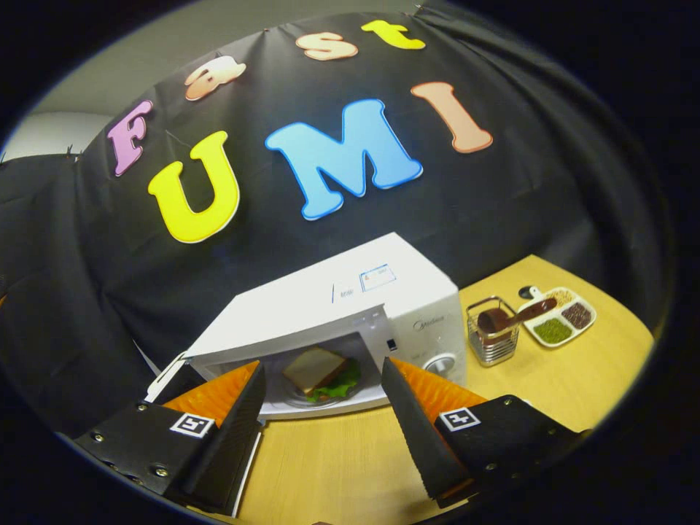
From the viewpoint of this photo, the sandwich located at x=319, y=372 is 0.39 m away.
Of point x=512, y=243 and the white microwave oven located at x=355, y=307, the one nearer the lens is the white microwave oven located at x=355, y=307.
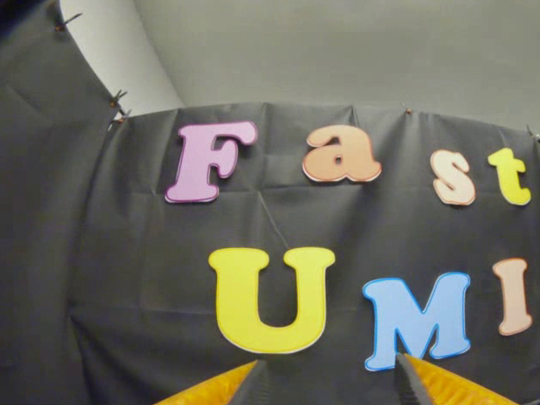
From the viewpoint of this photo, point x=273, y=268 is 0.76 m away.
Of point x=437, y=43 and point x=427, y=115, the one nearer the lens is point x=427, y=115.
